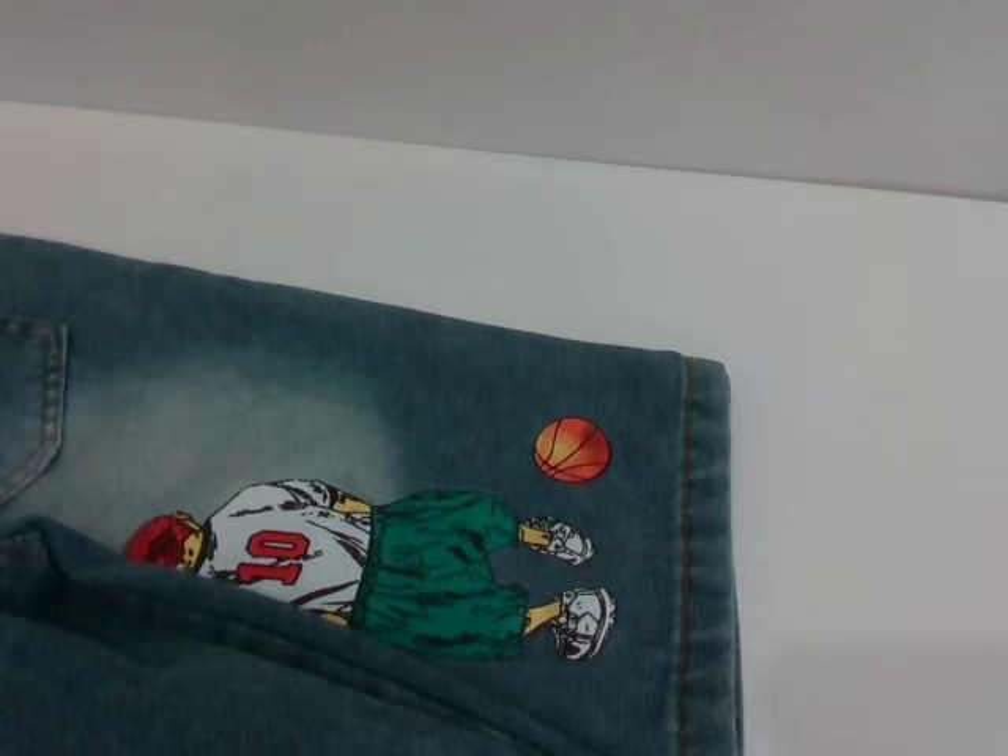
To fit around the basketball, the fingers should spread 2.6 centimetres.
